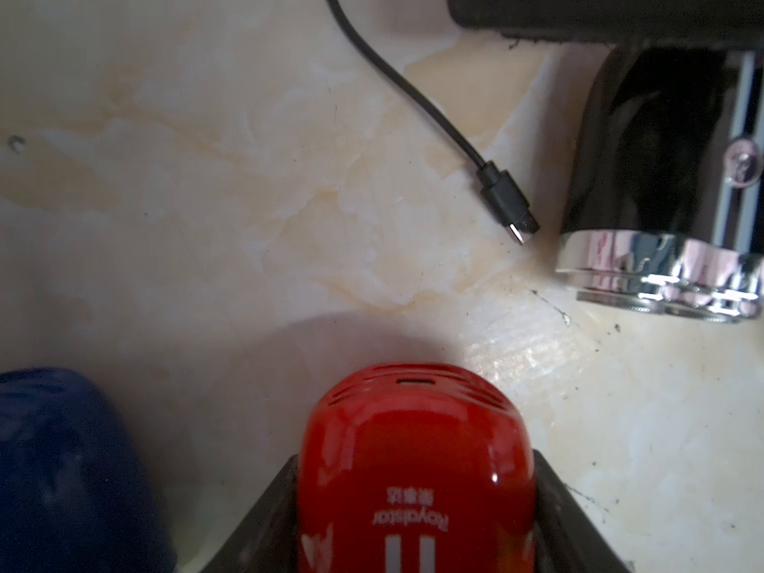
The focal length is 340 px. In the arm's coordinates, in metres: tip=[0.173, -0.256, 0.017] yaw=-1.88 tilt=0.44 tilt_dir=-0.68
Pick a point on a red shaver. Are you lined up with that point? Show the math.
Red shaver: at (414, 426)
Where the gripper would land: (406, 478)
Error right in the image ≈ -0.004 m
Error up in the image ≈ 0.029 m
Image right, in the arm's axes = (cos(yaw), sin(yaw)) = (cos(-1.88), sin(-1.88)) = (-0.304, -0.953)
Image up, in the arm's axes = (-sin(yaw), cos(yaw)) = (0.953, -0.304)
Move = error right · image right + error up · image up = -0.004 · (-0.304, -0.953) + 0.029 · (0.953, -0.304) = (0.029, -0.005) m
New position = tip + move = (0.173, -0.256) + (0.029, -0.005) = (0.202, -0.261) m
Distance to move = √(0.029² + (-0.005)²) = 0.029 m
Lined up (within 0.02 m)? 0.029 ≥ 0.02, so no
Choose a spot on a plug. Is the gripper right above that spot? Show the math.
Plug: at (505, 200)
Where the gripper would land: (406, 478)
Error right in the image ≈ 0.030 m
Error up in the image ≈ 0.075 m
Image right, in the arm's axes = (cos(yaw), sin(yaw)) = (cos(-1.88), sin(-1.88)) = (-0.304, -0.953)
Image up, in the arm's axes = (-sin(yaw), cos(yaw)) = (0.953, -0.304)
Move = error right · image right + error up · image up = 0.030 · (-0.304, -0.953) + 0.075 · (0.953, -0.304) = (0.062, -0.051) m
New position = tip + move = (0.173, -0.256) + (0.062, -0.051) = (0.235, -0.307) m
Distance to move = √(0.062² + (-0.051)²) = 0.080 m
Lined up (within 0.02 m)? 0.080 ≥ 0.02, so no
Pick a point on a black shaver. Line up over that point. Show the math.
Black shaver: at (682, 156)
Where the gripper would land: (406, 478)
Error right in the image ≈ 0.060 m
Error up in the image ≈ 0.080 m
Image right, in the arm's axes = (cos(yaw), sin(yaw)) = (cos(-1.88), sin(-1.88)) = (-0.304, -0.953)
Image up, in the arm's axes = (-sin(yaw), cos(yaw)) = (0.953, -0.304)
Move = error right · image right + error up · image up = 0.060 · (-0.304, -0.953) + 0.080 · (0.953, -0.304) = (0.058, -0.081) m
New position = tip + move = (0.173, -0.256) + (0.058, -0.081) = (0.231, -0.337) m
Distance to move = √(0.058² + (-0.081)²) = 0.100 m
Lined up already (within 0.02 m)? 0.100 ≥ 0.02, so no
